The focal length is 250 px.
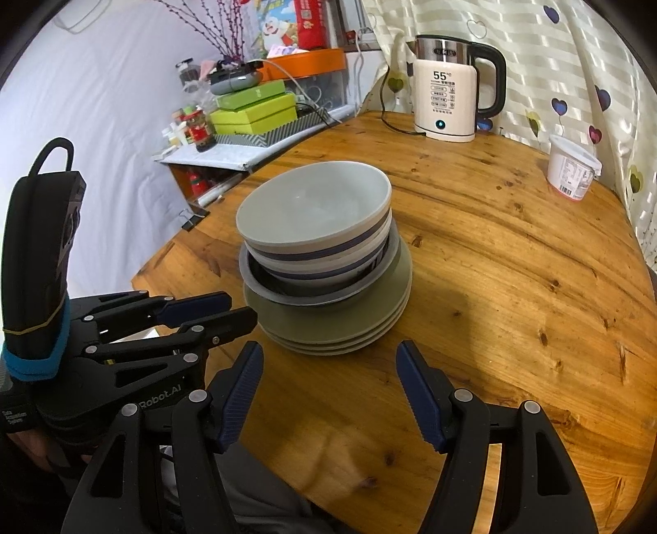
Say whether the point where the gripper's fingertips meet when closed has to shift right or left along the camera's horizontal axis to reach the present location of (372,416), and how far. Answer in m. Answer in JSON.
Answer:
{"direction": "right", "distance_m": 0.032}

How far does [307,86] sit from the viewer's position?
585mm

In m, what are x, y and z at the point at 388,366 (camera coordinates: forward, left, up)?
(0.187, -0.048, -0.069)

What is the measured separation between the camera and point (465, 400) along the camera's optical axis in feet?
0.225

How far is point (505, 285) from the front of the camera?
0.209 m

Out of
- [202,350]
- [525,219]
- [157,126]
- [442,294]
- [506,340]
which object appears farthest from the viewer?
[157,126]

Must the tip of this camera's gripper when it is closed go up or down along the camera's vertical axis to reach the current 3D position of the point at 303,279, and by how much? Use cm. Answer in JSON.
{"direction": "up", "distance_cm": 3.6}

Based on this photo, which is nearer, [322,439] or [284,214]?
[322,439]

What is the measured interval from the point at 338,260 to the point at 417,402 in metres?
0.091

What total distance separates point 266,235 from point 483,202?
0.296 m

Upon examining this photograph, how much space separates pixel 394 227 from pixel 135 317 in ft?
0.652

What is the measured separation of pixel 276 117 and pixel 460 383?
26.20 inches

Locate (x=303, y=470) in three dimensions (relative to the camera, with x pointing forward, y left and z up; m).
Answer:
(0.144, 0.018, -0.139)

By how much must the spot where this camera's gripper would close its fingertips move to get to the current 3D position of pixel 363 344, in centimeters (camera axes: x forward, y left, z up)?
(5.5, -2.5, -1.2)

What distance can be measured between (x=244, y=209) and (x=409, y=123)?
55.4 centimetres

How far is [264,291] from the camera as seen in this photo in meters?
0.173

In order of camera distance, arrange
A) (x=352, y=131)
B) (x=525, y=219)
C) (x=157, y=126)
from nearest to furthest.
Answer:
(x=525, y=219), (x=352, y=131), (x=157, y=126)

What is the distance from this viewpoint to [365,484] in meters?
0.132

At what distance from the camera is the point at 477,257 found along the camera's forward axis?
23.6 centimetres

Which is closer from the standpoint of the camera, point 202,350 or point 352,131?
point 202,350

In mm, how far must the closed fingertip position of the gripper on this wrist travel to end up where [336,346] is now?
51

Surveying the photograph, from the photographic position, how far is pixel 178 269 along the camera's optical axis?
0.308 m

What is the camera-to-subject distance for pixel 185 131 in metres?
0.785

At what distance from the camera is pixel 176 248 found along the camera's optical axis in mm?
341

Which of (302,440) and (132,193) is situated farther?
(132,193)

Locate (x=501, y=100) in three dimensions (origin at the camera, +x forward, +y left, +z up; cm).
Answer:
(32.9, -36.0, 37.0)
